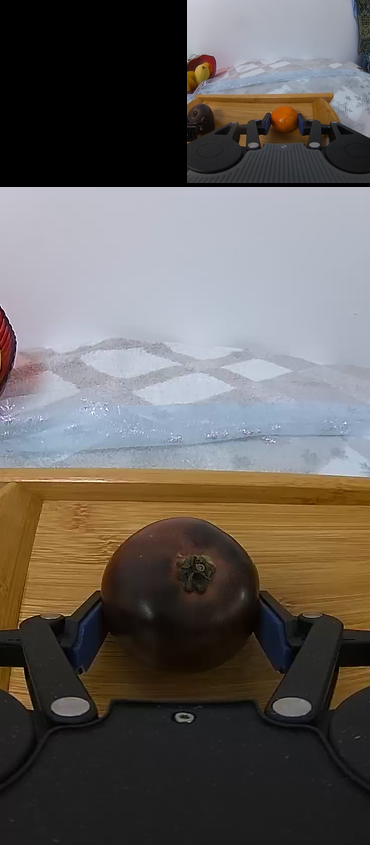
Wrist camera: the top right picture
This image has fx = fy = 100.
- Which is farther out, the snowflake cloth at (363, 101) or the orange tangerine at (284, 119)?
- The snowflake cloth
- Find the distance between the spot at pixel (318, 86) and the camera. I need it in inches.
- 10.3 inches
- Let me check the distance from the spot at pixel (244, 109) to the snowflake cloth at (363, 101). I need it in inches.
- 10.9 inches
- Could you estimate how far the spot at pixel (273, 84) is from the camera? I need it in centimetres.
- 29.5 centimetres
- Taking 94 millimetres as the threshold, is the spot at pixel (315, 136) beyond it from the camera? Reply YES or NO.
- NO
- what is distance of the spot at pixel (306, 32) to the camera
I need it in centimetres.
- 42.9 centimetres
